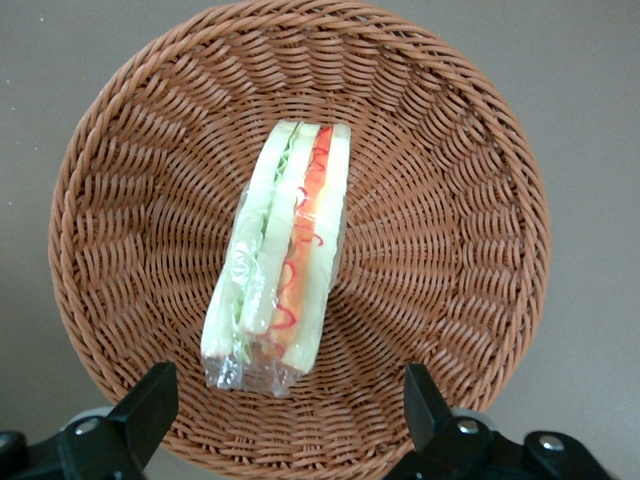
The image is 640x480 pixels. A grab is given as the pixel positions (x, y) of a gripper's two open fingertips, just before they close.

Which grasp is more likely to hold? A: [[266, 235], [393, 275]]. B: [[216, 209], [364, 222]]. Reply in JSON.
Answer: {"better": "B", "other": "finger_hits_object"}

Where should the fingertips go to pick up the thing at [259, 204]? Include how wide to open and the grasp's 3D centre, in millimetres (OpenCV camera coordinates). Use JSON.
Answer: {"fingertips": [[211, 223], [359, 251]], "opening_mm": 72, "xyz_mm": [-18, -4, 185]}

